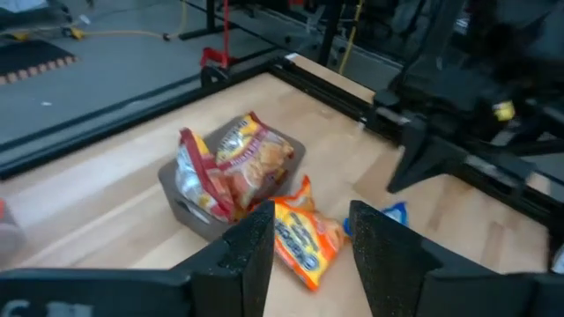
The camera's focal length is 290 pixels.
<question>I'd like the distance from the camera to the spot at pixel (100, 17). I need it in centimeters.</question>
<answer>283.6 cm</answer>
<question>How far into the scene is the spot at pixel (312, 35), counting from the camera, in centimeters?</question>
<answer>299.1 cm</answer>
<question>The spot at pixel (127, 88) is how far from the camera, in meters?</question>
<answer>2.098 m</answer>
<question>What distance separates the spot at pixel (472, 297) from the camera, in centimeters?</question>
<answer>4.5 cm</answer>
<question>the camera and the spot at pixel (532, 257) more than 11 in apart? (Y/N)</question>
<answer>Y</answer>
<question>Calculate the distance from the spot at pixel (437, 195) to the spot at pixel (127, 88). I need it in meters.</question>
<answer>2.214 m</answer>
